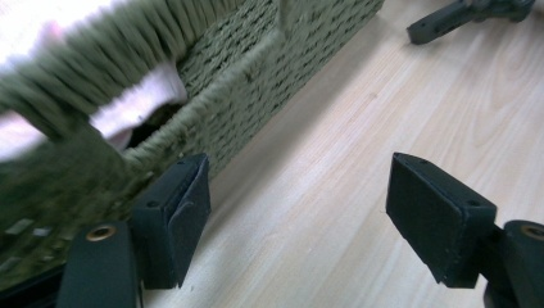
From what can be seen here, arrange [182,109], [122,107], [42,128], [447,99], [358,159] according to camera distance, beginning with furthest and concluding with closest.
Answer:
[447,99] → [358,159] → [122,107] → [182,109] → [42,128]

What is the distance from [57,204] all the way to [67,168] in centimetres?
1.6

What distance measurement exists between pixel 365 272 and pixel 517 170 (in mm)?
136

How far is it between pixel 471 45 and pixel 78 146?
29.0cm

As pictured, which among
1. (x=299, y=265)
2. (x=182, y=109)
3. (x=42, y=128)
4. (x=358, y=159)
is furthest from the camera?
(x=358, y=159)

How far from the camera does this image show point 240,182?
16.8 cm

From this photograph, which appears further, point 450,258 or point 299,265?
point 299,265

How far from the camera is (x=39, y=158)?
0.07m

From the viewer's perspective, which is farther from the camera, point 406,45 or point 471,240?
point 406,45

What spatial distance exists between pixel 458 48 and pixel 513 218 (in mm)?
143

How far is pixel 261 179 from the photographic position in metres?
0.17

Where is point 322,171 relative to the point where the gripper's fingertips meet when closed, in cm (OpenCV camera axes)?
(2.3, 0.3, 6.4)

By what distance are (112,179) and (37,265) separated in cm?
3.4

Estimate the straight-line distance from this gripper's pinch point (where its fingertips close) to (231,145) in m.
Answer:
0.06

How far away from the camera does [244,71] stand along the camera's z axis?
116 mm

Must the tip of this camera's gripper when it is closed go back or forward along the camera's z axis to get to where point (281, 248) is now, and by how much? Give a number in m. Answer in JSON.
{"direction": "forward", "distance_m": 0.043}

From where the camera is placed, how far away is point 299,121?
0.19 m

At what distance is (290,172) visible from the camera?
175mm

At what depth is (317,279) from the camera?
0.15 meters

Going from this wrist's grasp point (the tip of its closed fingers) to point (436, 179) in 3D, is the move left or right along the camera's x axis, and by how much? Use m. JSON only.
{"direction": "right", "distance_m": 0.038}

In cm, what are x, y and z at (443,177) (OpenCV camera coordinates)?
(4.9, 0.7, 8.0)

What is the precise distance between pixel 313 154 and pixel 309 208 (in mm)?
36

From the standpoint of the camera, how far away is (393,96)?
20.7cm

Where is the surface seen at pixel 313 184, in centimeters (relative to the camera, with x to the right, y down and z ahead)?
(2.6, 1.9, 17.4)

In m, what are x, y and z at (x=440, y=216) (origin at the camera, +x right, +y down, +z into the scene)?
(0.044, 0.016, 0.073)

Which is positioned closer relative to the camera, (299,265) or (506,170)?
(299,265)

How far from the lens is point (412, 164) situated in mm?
88
